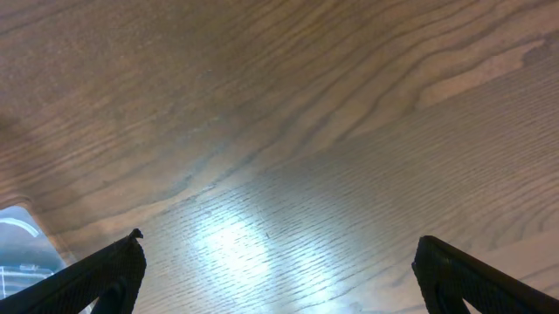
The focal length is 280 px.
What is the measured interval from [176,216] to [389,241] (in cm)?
22.0

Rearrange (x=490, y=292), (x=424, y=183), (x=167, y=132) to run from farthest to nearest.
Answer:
(x=424, y=183) > (x=167, y=132) > (x=490, y=292)

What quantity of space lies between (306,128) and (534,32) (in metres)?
0.215

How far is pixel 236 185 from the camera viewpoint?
27.2cm

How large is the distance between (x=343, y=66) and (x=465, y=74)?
112mm

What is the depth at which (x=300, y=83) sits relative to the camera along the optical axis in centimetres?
24.9

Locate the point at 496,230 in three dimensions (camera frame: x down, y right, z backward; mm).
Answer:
(80, 234, -298)

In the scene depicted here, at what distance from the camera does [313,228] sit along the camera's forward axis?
11.34 inches

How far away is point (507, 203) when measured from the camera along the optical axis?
29.0 cm

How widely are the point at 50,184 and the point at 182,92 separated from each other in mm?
155

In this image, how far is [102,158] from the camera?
0.260 m

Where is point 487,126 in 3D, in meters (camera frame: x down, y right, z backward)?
(-0.028, 0.201, -0.267)

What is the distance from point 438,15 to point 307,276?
278 mm

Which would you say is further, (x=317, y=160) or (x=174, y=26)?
(x=317, y=160)

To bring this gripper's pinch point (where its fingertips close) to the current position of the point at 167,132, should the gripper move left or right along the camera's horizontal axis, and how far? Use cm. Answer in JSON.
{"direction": "left", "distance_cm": 9.9}

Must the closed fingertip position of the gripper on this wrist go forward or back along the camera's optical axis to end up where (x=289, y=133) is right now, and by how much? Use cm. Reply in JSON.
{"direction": "forward", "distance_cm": 16.6}

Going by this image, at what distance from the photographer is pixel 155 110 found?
0.250 metres

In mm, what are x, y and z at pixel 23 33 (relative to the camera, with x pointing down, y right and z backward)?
(-100, -207, -230)

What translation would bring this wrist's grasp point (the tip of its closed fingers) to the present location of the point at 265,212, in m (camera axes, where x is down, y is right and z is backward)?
(0.021, -0.012, -0.186)

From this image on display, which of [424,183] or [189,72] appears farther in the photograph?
[424,183]

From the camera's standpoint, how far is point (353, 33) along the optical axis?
0.240m

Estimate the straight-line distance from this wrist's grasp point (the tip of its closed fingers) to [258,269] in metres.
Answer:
0.221

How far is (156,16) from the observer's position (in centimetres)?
23.1

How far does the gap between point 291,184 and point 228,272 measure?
0.385ft

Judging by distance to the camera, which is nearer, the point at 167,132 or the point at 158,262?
the point at 167,132

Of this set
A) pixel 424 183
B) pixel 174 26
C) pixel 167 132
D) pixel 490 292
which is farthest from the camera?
pixel 424 183

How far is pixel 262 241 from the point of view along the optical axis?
28.9 cm
